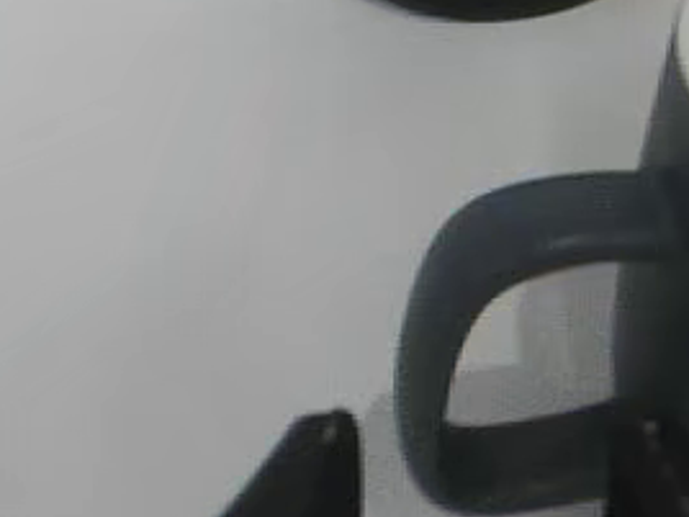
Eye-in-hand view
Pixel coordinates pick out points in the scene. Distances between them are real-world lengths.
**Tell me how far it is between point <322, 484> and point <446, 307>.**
65 mm.

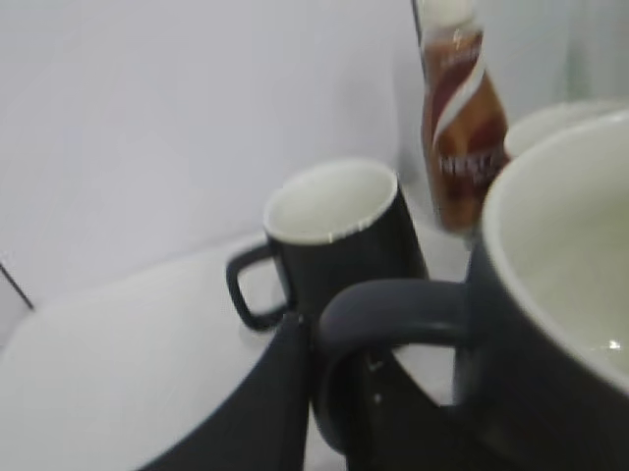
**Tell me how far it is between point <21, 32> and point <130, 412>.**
271 mm.

